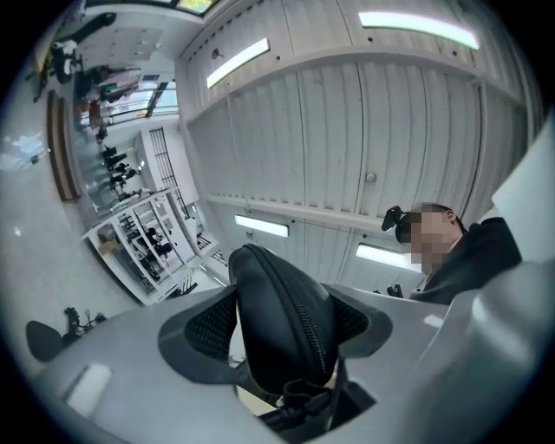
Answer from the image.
Input: Give the depth of point (206, 144) relative to the camera. Measure in m. Tell me briefly.
Output: 2.48 metres from the camera.
Input: Find the depth of point (205, 170). Measure in m. Tell me briefly.
Output: 2.94 metres, roughly.
Input: Checking: how far is point (207, 282) from my camera right now in m? Answer in a sentence.
Output: It's 6.27 metres away.
Input: Let me check the distance from point (207, 282) to point (206, 144). Measure in m. Tell me briefly.
Output: Around 6.64 metres, point to point.
